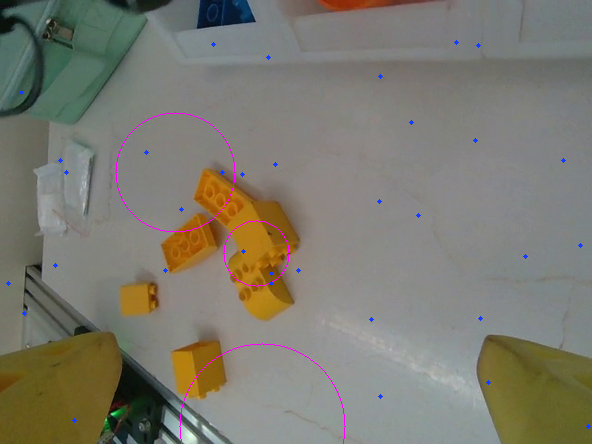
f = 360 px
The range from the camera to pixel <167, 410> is 39.1 centimeters.
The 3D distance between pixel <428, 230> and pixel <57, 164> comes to 53.0 centimeters.
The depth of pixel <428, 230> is 22.0 centimeters.
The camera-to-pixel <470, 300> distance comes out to 20.7 centimeters.
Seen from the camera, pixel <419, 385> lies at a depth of 22.6 centimeters.
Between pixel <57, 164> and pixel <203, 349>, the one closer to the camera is pixel <203, 349>.
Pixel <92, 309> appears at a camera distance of 48.7 centimeters.
